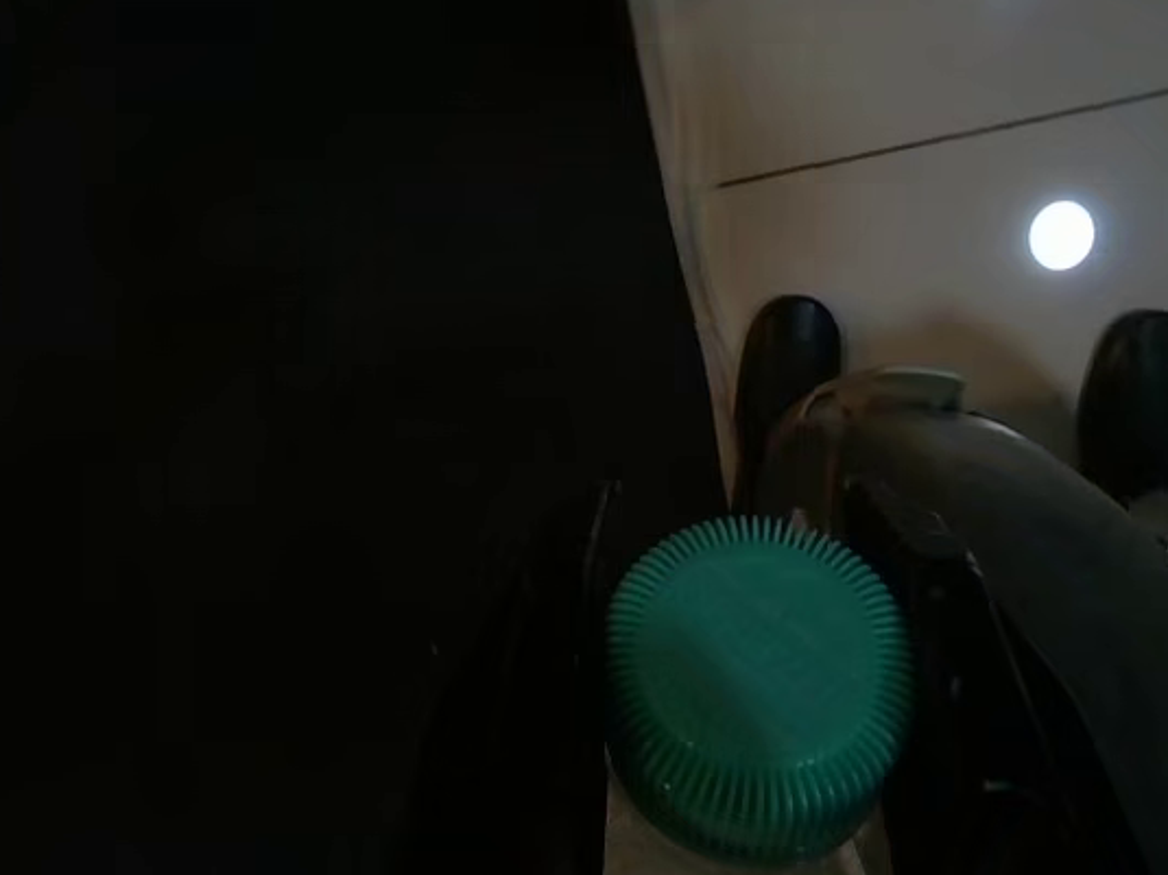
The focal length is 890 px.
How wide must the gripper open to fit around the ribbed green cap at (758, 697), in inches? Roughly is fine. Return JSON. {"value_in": 1}
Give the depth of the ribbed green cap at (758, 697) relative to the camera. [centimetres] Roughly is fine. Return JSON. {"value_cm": 8}
